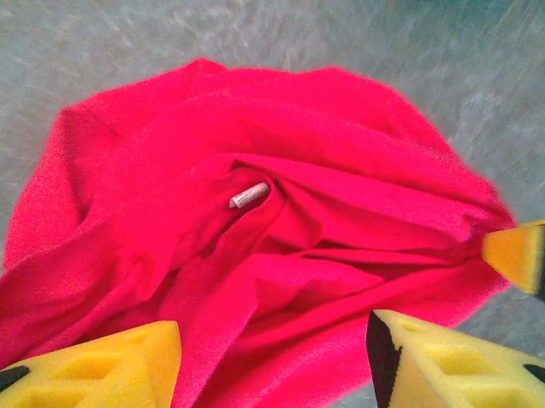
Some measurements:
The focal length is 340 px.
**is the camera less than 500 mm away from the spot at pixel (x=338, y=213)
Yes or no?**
yes

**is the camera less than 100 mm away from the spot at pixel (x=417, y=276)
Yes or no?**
no

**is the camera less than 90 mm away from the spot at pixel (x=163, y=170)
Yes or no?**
no

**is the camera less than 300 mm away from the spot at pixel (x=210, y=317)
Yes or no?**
yes

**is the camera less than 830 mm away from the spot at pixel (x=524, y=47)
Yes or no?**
yes

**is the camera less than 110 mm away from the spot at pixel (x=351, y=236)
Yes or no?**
no

